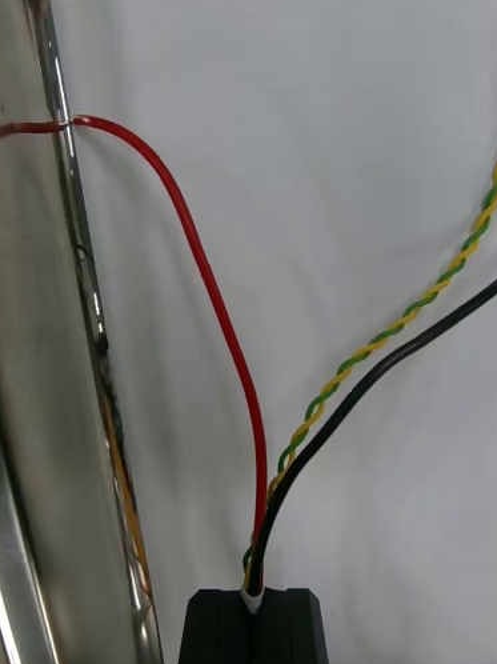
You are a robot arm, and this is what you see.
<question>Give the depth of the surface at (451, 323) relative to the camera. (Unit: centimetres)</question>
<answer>Roughly 10.8 centimetres.</answer>
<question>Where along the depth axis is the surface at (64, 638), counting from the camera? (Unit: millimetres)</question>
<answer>Roughly 104 millimetres.</answer>
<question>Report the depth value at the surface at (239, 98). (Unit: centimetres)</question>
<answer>Roughly 9.9 centimetres.</answer>
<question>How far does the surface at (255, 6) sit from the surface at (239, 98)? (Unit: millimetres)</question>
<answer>15 millimetres or so.</answer>
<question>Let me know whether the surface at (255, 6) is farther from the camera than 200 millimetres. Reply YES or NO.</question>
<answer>NO</answer>
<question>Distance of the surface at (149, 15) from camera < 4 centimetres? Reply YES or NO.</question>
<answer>NO</answer>
